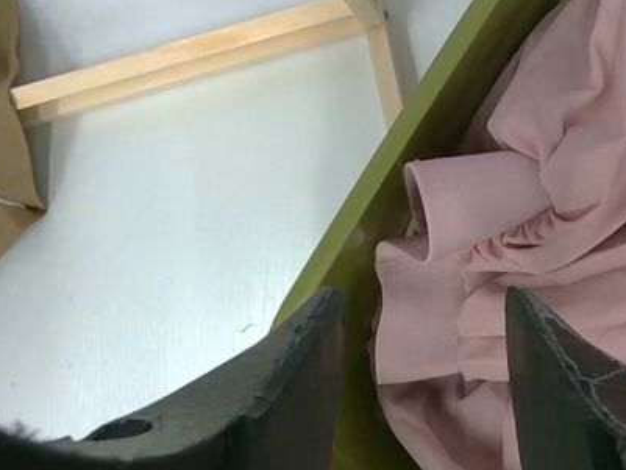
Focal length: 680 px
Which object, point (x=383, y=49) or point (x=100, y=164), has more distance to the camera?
point (x=100, y=164)
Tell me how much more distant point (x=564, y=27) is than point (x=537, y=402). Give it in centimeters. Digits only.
13.7
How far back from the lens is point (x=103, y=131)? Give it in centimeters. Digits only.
46.6
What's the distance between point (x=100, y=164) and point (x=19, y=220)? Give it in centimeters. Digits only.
6.1
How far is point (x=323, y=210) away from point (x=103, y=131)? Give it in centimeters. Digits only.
15.7
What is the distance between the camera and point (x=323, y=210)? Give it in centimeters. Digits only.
41.9
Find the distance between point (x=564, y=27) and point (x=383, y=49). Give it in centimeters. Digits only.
16.7
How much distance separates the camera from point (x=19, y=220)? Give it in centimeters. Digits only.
46.6
